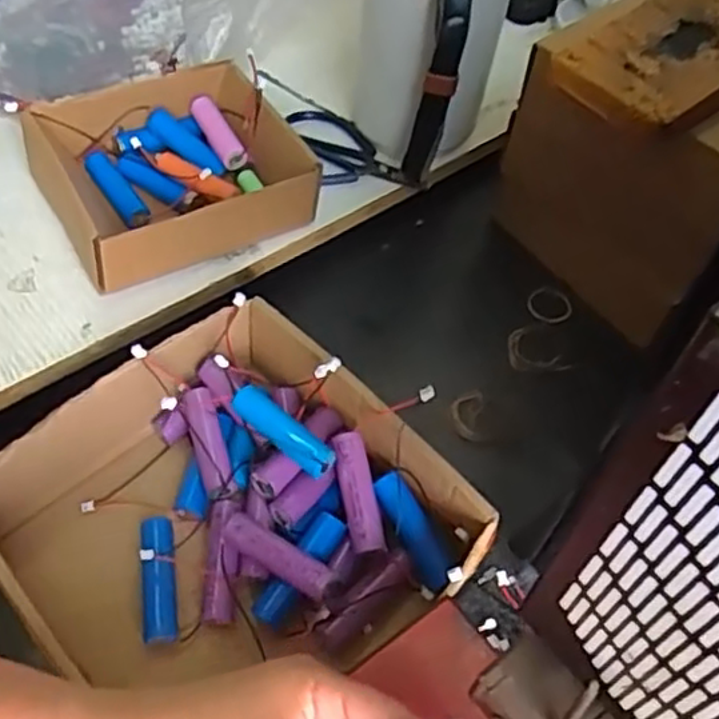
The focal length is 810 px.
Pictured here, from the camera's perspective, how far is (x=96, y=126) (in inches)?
22.08

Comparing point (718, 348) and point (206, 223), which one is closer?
point (718, 348)

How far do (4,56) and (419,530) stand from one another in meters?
0.48

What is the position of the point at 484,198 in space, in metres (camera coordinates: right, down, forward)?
(0.098, -0.128, 0.645)

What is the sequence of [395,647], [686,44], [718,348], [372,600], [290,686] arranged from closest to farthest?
[718,348] → [290,686] → [395,647] → [372,600] → [686,44]

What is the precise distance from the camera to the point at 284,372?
50.4cm

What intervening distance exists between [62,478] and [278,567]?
0.460ft

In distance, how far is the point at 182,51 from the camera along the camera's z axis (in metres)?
0.66

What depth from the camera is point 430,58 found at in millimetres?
514

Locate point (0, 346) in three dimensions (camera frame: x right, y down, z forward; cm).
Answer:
(-22.2, -0.8, 48.3)

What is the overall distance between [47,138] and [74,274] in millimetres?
110

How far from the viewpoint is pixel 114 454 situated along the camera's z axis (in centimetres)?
47.5

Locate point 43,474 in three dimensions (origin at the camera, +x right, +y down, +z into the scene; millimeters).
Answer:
(-177, 64, 440)

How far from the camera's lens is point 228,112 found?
1.981 feet

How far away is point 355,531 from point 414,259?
25.0cm

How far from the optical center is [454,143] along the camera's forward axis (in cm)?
61.3

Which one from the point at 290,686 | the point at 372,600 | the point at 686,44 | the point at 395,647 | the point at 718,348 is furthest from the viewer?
the point at 686,44

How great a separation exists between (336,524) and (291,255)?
0.687 ft

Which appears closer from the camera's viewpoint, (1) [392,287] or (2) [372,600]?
(2) [372,600]

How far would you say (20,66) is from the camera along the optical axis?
0.61 meters

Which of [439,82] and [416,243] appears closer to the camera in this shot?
[439,82]

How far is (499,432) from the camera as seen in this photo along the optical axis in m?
0.51
